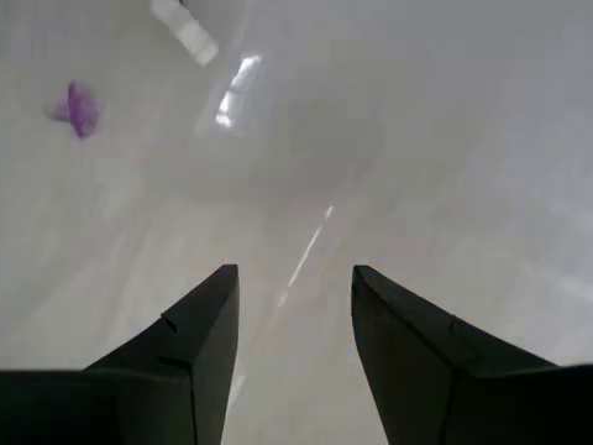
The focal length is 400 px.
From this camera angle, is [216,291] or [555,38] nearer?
[216,291]

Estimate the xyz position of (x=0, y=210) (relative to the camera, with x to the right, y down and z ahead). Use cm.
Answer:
(-14.8, -0.6, 18.9)

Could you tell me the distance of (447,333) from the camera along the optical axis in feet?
0.237

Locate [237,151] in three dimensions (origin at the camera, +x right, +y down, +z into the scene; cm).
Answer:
(-2.8, -3.3, 18.8)

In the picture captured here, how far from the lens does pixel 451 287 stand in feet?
0.690

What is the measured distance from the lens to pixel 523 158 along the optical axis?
0.637 ft

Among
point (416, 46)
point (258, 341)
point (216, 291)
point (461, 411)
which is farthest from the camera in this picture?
point (258, 341)

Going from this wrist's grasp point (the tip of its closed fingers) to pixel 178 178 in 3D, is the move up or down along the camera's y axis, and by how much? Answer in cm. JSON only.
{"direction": "up", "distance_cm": 3.9}

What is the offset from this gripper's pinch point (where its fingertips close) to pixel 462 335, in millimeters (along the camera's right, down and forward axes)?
(27, 2, -38)

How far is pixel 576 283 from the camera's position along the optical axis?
8.36 inches

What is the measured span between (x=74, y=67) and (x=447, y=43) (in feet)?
0.547

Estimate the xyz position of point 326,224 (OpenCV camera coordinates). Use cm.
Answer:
(1.4, 0.1, 19.8)

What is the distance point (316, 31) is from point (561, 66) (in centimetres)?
10.9

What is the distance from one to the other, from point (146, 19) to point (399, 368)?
0.559 ft

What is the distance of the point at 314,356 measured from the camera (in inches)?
8.62

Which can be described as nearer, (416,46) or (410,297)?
(410,297)

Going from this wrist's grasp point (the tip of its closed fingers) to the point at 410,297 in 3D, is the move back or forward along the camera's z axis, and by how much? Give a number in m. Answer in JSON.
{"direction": "back", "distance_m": 0.021}

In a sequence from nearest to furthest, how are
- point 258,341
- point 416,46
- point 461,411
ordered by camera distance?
point 461,411 < point 416,46 < point 258,341

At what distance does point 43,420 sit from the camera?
33 mm

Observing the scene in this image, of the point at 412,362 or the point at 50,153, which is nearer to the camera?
the point at 412,362

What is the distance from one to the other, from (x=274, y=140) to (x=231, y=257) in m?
0.062

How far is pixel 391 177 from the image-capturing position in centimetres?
19.4

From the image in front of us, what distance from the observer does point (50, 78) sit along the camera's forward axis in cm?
17.5

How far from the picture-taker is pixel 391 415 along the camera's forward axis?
86 mm

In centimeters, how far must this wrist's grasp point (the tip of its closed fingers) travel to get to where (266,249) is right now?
9.2

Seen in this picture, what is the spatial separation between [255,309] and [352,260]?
56 millimetres

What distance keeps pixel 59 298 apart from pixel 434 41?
0.221 m
